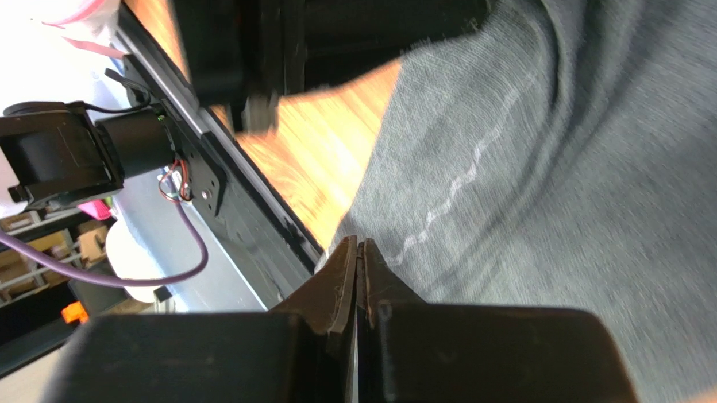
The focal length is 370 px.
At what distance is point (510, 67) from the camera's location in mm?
144

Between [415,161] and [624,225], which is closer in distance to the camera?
[624,225]

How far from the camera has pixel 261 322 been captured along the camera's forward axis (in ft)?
0.110

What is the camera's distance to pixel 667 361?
0.146m

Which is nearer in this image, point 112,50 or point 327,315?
point 327,315

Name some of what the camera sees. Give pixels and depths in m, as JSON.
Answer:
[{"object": "napkin", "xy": [563, 211], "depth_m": 0.151}]

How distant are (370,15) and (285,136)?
0.173 meters

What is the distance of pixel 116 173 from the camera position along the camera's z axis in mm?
346

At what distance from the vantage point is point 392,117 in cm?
19.4

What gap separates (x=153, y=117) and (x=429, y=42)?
1.120 feet

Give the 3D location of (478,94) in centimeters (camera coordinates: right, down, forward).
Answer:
(5.1, -4.6, 15.7)

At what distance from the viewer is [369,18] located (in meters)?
0.105

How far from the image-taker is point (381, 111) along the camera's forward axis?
0.647 feet

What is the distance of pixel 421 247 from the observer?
21.5cm

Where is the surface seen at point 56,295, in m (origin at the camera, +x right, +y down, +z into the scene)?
(-2.759, 0.856, 3.331)

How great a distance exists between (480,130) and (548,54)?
0.130 ft

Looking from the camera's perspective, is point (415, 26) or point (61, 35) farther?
point (61, 35)

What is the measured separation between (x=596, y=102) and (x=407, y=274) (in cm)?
14.1
